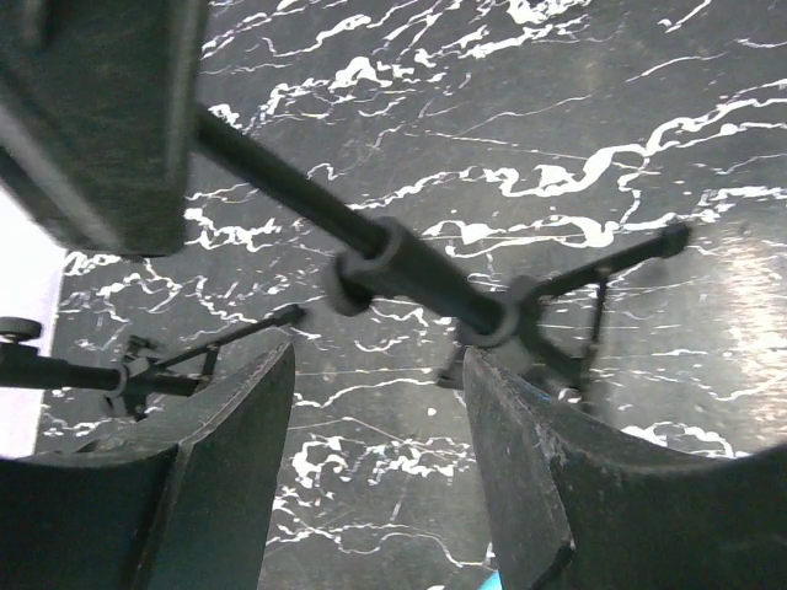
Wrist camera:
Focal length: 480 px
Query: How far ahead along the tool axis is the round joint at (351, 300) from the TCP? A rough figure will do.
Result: 2 centimetres
